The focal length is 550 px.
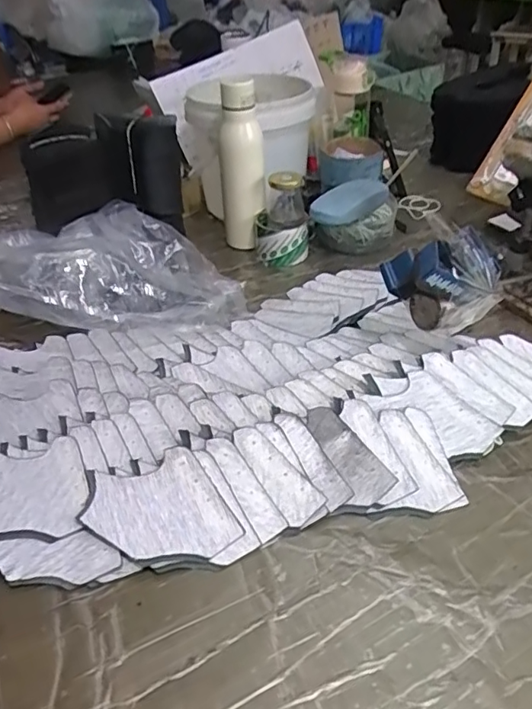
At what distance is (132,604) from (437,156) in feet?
3.411

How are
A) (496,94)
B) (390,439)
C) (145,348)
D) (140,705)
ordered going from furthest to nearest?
1. (496,94)
2. (145,348)
3. (390,439)
4. (140,705)

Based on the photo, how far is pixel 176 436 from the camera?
20.42 inches

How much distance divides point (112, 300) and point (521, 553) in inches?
18.82

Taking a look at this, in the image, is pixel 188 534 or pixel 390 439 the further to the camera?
pixel 390 439

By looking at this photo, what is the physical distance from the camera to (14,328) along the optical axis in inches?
27.42

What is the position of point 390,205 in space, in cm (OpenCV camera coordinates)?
(19.4, -23.2, 85.6)

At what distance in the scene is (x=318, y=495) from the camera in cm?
48.1

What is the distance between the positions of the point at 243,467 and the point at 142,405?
13.4 centimetres

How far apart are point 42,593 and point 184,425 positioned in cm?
18.1

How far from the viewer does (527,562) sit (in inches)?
17.20

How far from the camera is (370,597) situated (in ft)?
1.380

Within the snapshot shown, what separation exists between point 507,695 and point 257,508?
220mm

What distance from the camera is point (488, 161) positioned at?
2.599ft

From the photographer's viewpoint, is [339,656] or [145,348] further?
[145,348]

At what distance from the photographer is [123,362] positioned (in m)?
0.637

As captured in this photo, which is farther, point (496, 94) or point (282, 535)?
point (496, 94)

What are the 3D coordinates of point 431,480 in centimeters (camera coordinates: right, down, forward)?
(14.9, 11.4, 49.5)

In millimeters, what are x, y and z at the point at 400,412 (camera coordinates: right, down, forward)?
(131, 57, 536)

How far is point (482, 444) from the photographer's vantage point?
521 millimetres

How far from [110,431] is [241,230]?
440mm

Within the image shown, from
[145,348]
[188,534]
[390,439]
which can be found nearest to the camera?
[188,534]

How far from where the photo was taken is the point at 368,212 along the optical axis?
2.754 feet
